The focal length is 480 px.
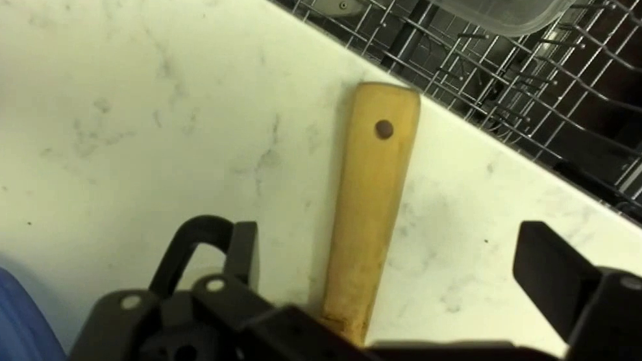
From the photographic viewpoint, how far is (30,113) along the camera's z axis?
0.200 metres

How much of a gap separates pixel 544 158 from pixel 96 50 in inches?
21.60

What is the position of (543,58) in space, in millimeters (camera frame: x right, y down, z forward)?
(247, -136, 548)

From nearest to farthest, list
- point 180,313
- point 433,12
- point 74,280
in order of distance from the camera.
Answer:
point 180,313
point 74,280
point 433,12

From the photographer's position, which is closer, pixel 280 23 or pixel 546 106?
pixel 280 23

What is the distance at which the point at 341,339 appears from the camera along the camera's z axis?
0.291ft

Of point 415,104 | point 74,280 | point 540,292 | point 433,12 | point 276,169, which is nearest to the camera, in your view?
point 540,292

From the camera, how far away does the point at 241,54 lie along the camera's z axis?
0.623ft

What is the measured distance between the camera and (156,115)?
198mm

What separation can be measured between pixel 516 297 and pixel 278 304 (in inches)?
4.28

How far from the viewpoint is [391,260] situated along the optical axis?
0.216 metres

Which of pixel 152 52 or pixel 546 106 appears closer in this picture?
pixel 152 52

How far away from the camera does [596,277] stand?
0.127m

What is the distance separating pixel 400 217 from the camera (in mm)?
209

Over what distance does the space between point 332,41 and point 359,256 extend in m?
0.088

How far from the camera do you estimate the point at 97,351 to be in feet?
0.293

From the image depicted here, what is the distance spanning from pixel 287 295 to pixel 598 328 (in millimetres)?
148

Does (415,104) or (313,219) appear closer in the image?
(415,104)

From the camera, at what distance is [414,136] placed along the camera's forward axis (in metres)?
0.185

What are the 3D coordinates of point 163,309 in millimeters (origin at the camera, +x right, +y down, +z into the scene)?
(-38, 31, 111)

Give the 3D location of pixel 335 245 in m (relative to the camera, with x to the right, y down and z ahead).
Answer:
(0.006, 0.027, 0.201)

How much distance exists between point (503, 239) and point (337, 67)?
4.06 inches

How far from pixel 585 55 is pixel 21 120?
58.2cm
